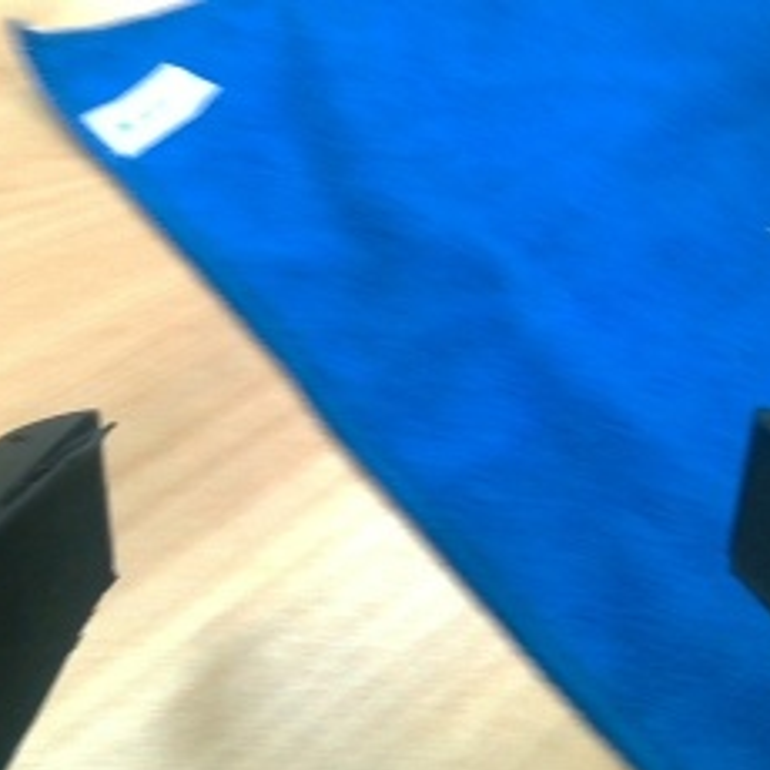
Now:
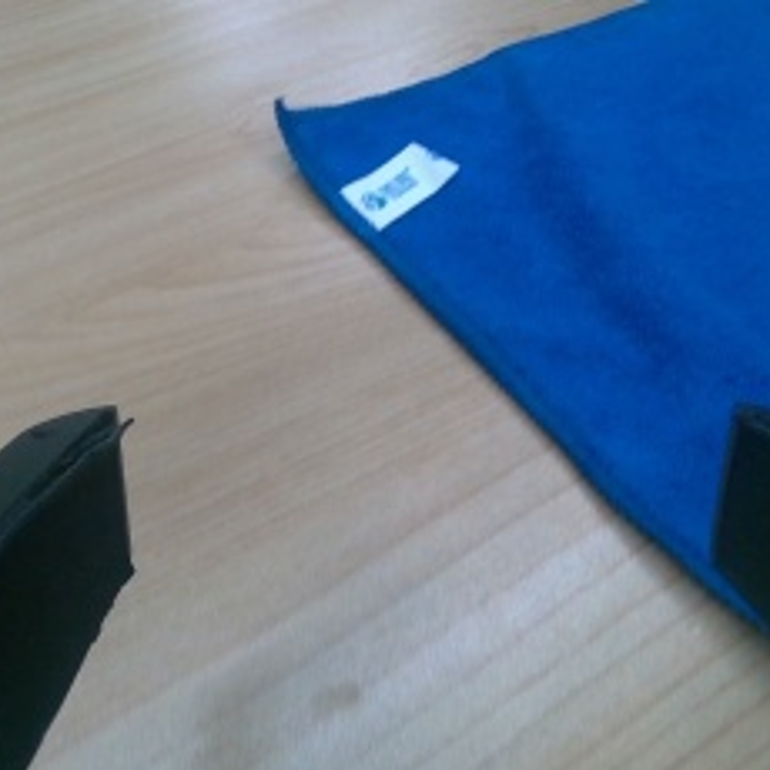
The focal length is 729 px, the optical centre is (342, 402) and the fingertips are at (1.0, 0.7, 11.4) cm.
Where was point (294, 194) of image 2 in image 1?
[40, 128]
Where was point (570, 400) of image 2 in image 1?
[305, 323]
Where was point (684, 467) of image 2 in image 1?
[418, 383]
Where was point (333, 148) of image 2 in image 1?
[83, 73]
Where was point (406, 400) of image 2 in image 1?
[137, 338]
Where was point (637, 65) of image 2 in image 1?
out of view
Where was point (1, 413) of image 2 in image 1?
out of view
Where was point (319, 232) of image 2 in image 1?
[65, 170]
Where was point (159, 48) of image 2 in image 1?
out of view
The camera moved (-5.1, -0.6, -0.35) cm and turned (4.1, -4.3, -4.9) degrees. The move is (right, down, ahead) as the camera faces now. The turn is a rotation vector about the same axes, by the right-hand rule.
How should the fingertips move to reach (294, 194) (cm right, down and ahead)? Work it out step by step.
Same point in image 1: (40, 128)
Lens distortion: small
Corrected for the turn = (40, 128) rotated by (-4.1, 4.3, 4.9) degrees = (130, 171)
Shift in x = 130 − 294 = -164 px
Pixels from centre = 130 − 342 = -212 px
Depth = (focal length × move right − pixels from centre × move ahead) ÷ shift = (729 × (-5.1) − (-212) × (-0.35)) ÷ (-164) = (-3717.9 − 74.2) ÷ (-164) = -3792.1 ÷ (-164) = 23.1 cm
Right of the camera = (x − centre x) × depth ÷ focal length = (294 − 342) × 23.1 ÷ 729 = -1.5 cm
Down from the camera = (y − centre y) × depth ÷ focal length = (194 − 402) × 23.1 ÷ 729 = -6.6 cm
From the fingertips = (right, down, depth) − fingertips = (-1.5, -6.6, 23.1) − (1.0, 0.7, 11.4) = (-2.5, -7.3, 11.7) cm
Between the fingers? no
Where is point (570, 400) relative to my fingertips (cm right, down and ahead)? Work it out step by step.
Same point in image 1: (305, 323)
Lens distortion: small
Corrected for the turn = (305, 323) rotated by (-4.1, 4.3, 4.9) degrees = (364, 375)
Shift in x = 364 − 570 = -206 px
Pixels from centre = 364 − 342 = 22 px
Depth = (focal length × move right − pixels from centre × move ahead) ÷ shift = (729 × (-5.1) − 22 × (-0.35)) ÷ (-206) = (-3717.9 − (-7.7)) ÷ (-206) = -3710.2 ÷ (-206) = 18.0 cm
Right of the camera = (x − centre x) × depth ÷ focal length = (570 − 342) × 18.0 ÷ 729 = 5.6 cm
Down from the camera = (y − centre y) × depth ÷ focal length = (400 − 402) × 18.0 ÷ 729 = 0.0 cm
From the fingertips = (right, down, depth) − fingertips = (5.6, 0.0, 18.0) − (1.0, 0.7, 11.4) = (4.6, -0.7, 6.6) cm
Between the fingers? no
